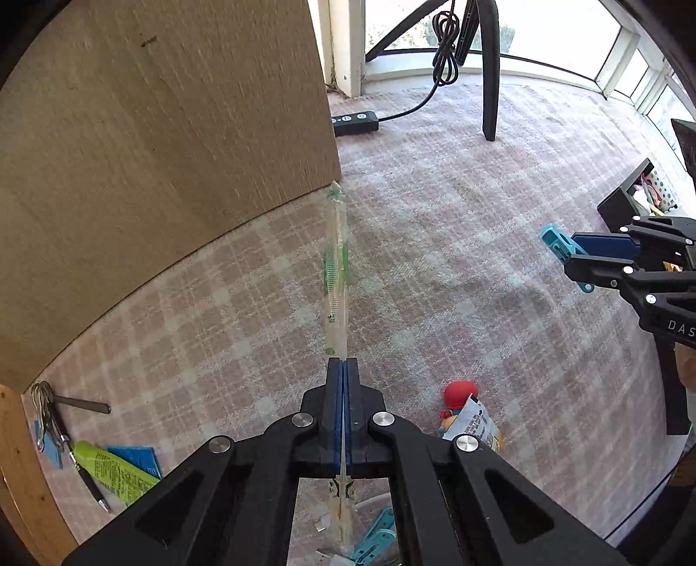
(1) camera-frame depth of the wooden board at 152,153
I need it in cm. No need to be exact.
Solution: The depth is 11 centimetres.
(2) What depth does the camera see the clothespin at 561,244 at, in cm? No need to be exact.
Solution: Somewhere near 13 centimetres.
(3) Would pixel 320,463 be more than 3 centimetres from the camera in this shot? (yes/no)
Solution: yes
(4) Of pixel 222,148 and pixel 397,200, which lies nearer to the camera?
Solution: Looks like pixel 222,148.
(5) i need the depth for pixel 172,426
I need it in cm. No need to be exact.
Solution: Around 15 centimetres.
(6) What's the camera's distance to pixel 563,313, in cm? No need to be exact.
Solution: About 16 centimetres from the camera.
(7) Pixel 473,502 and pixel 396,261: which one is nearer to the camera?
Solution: Pixel 473,502.
